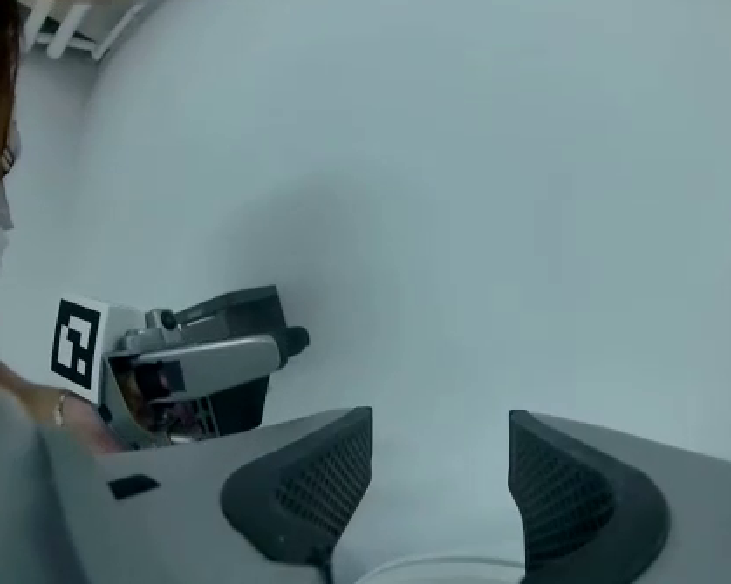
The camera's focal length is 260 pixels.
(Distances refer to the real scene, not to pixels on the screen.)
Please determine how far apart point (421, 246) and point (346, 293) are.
roughly 14.1 cm

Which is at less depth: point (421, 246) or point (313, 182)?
point (421, 246)

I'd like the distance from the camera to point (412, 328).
roughly 39.2 cm

